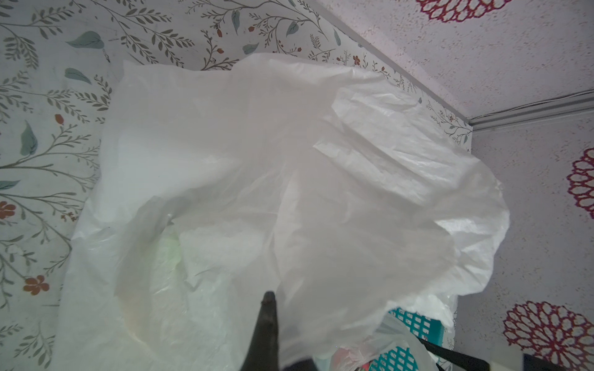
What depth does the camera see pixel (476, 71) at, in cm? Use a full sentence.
The camera sees pixel (476, 71) at a depth of 48.8 centimeters.

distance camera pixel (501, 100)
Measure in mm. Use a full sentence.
Measured from the camera, pixel (501, 100) is 558 millimeters away.

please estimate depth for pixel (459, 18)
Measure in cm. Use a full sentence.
From where the picture was taken, pixel (459, 18) is about 38.5 centimeters away.

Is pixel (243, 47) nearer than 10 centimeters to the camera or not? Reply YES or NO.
NO.

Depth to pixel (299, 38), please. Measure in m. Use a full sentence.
Seen from the camera, pixel (299, 38) lies at a depth of 0.352 meters.

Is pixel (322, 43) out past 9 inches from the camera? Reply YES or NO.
YES.

